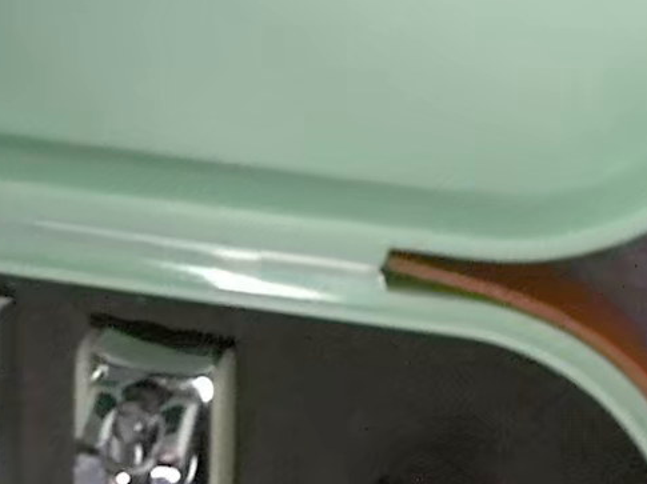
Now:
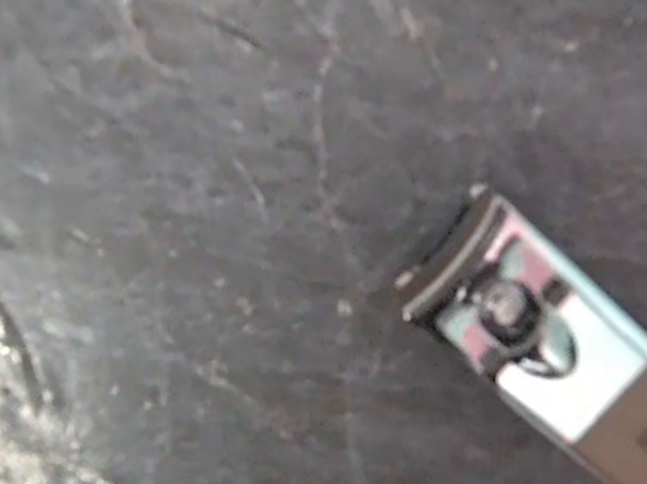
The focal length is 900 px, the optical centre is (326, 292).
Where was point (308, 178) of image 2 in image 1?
out of view
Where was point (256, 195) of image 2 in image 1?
out of view
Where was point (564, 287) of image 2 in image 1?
out of view
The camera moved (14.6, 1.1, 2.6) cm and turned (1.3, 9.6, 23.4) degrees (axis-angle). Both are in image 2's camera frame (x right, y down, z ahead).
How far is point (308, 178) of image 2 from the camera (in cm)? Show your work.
Match in image 1: out of view, so can't triangulate
Depth ≈ 8.5 cm
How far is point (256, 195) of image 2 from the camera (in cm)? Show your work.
Match in image 1: out of view, so can't triangulate
Depth ≈ 8.5 cm
